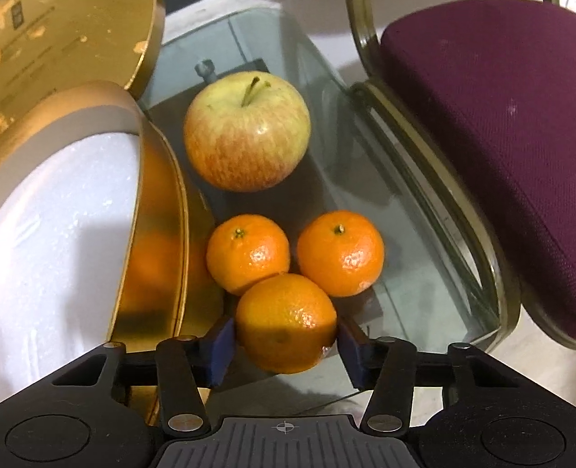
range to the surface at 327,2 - 36.7 cm
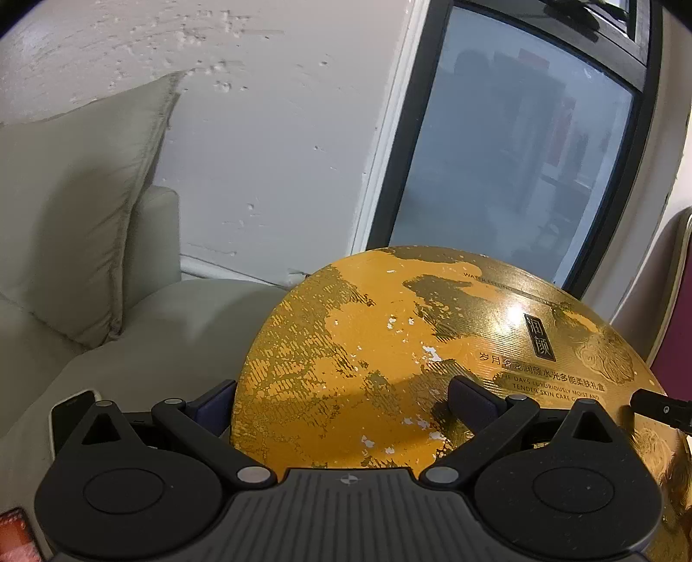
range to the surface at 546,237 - 49.4 cm
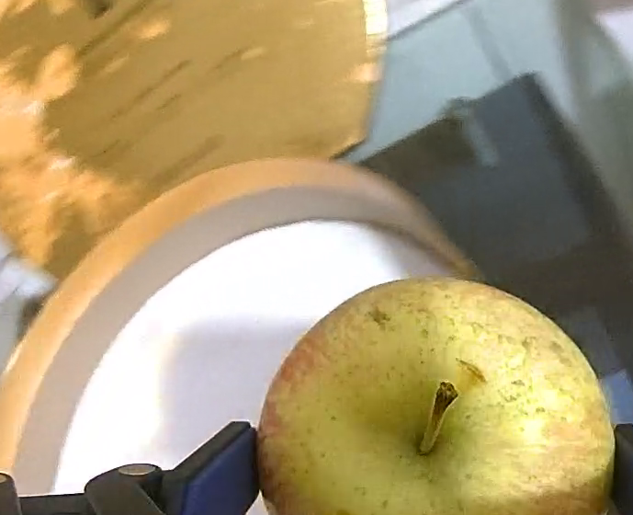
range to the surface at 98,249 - 46.3 cm
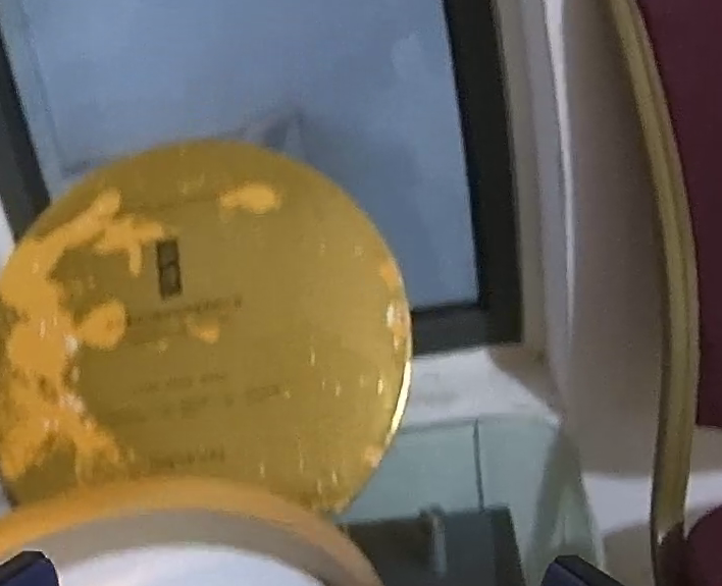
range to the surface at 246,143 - 64.5 cm
